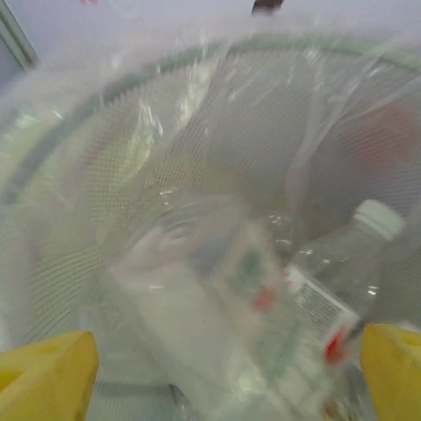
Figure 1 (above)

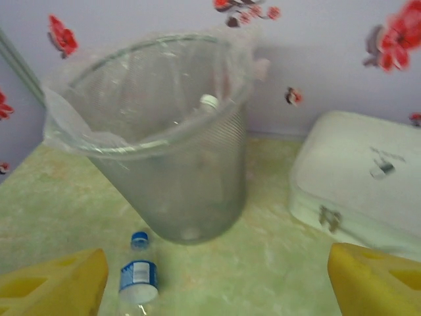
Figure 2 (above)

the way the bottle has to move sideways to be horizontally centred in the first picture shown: left.
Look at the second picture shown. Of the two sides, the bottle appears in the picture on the left.
